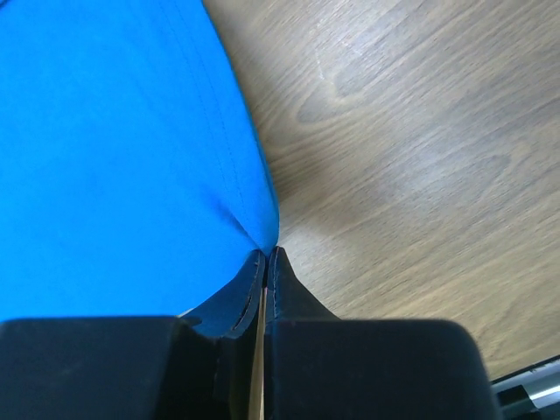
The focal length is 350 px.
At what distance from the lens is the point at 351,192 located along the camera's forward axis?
0.186 metres

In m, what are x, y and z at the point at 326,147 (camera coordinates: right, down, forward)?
(0.024, -0.034, 0.181)

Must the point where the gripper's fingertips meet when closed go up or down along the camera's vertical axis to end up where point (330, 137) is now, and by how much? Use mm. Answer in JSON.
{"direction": "up", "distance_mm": 58}

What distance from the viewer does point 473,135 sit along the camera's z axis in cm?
17.0

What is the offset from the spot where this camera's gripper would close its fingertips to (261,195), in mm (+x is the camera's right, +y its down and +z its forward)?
(-6, -28, 40)

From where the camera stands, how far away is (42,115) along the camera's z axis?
0.655 feet

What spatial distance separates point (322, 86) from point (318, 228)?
7.6cm

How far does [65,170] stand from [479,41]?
23.5cm

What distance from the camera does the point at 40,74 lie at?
0.631 feet

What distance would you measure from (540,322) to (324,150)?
152mm

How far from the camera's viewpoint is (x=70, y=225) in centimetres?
21.9

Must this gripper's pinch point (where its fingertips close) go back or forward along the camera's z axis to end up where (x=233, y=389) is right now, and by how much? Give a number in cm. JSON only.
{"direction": "back", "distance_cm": 9.2}

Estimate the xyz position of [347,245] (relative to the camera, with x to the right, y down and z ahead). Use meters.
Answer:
(0.037, 0.018, 0.195)

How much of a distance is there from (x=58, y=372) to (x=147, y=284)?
0.207 m

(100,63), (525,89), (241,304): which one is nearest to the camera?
(241,304)

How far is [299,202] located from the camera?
0.629 ft

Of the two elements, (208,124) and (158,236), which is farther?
(158,236)

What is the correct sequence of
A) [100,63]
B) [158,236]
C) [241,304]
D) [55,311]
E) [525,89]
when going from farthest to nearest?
[55,311]
[158,236]
[100,63]
[525,89]
[241,304]

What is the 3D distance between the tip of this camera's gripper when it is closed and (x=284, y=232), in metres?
0.051

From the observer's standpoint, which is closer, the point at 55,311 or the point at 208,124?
the point at 208,124

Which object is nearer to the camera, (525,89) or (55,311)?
(525,89)

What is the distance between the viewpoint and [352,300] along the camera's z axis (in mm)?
203

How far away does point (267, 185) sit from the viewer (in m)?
0.188

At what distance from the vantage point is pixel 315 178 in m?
0.186

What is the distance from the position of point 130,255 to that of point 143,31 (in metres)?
0.131

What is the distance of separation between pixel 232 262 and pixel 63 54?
14.9cm

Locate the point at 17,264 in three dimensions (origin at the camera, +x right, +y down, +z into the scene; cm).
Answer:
(-18.2, 3.6, 23.5)
